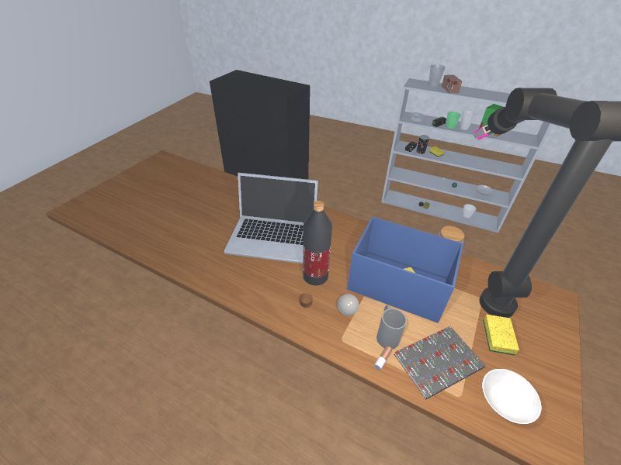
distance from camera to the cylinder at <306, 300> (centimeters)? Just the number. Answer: 110
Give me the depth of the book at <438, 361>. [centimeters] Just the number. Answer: 96
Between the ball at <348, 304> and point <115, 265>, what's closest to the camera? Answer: ball at <348, 304>
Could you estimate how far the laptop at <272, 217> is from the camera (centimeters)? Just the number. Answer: 140
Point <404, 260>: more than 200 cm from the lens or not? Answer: No
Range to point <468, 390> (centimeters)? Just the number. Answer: 92
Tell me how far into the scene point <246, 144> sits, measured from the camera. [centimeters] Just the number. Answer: 260
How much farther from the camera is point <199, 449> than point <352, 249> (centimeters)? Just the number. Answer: 20
